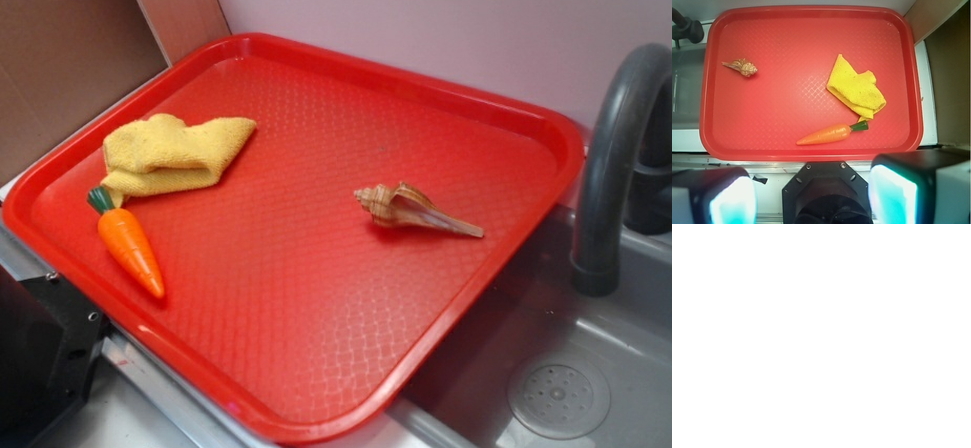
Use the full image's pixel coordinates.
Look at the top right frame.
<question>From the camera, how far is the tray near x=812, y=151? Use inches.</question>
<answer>Roughly 11.0 inches from the viewpoint.</answer>
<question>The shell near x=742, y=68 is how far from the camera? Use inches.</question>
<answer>Its depth is about 10.5 inches.</answer>
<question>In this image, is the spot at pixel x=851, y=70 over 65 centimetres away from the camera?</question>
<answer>no</answer>
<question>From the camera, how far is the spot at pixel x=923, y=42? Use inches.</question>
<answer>The camera is 12.1 inches from the spot at pixel x=923, y=42.</answer>
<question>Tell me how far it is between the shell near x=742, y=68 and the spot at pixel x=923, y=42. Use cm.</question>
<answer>Looks like 36.8 centimetres.</answer>
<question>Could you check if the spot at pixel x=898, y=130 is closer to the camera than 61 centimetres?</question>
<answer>yes</answer>
